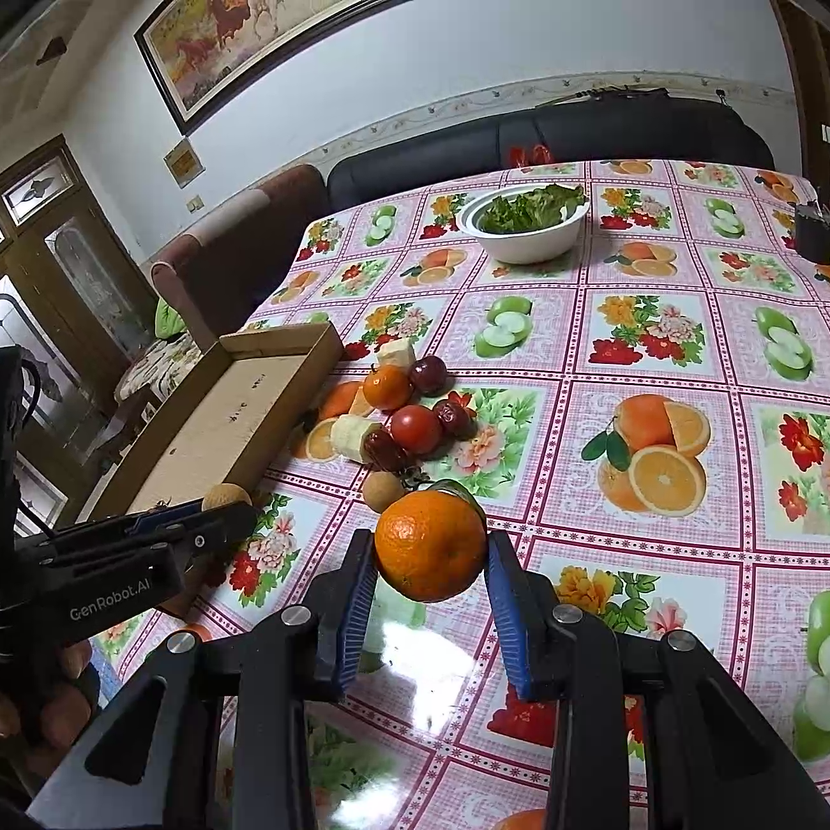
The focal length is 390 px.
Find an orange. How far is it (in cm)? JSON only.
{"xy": [431, 545], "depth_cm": 10.6}
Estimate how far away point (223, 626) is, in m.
0.222
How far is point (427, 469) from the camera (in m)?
0.259
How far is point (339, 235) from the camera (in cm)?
58.3
